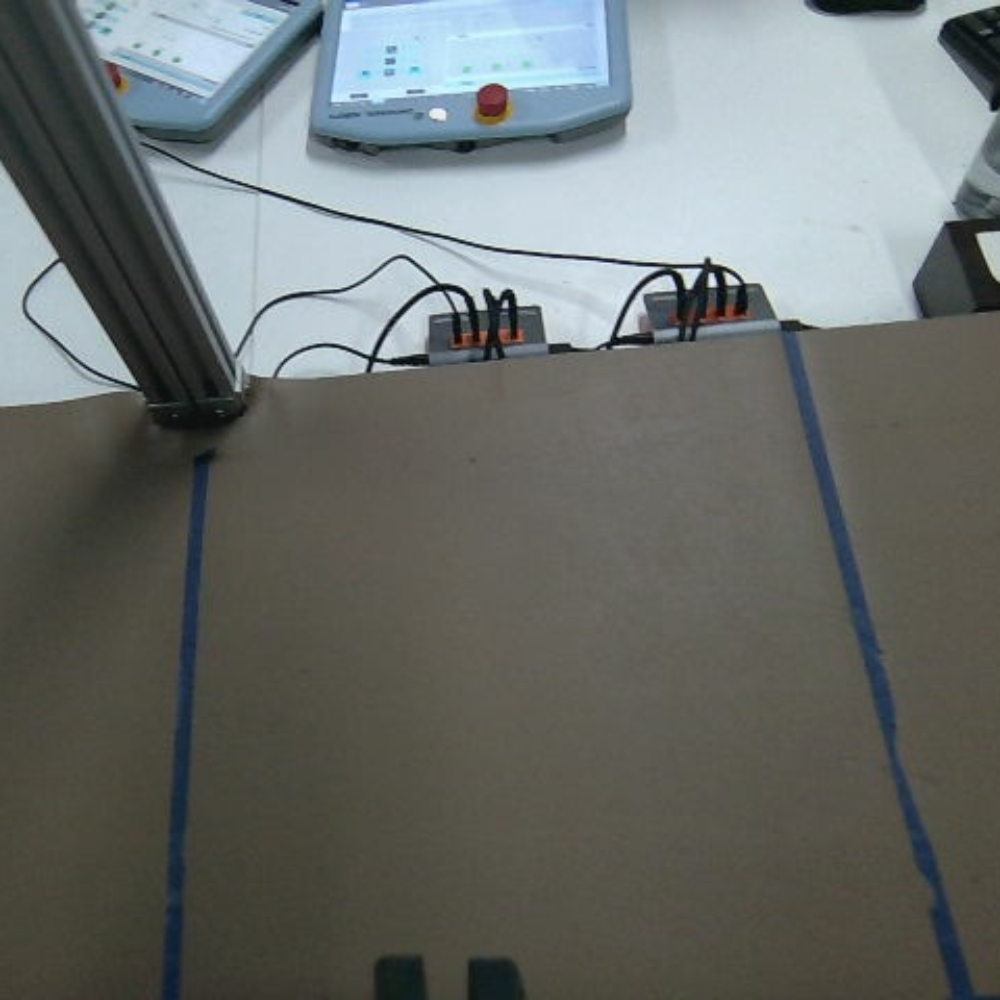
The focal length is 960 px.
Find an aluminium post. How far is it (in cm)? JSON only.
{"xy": [94, 207], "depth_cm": 51.2}
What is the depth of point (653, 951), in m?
0.489
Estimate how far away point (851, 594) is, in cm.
56.0
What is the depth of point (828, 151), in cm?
83.9
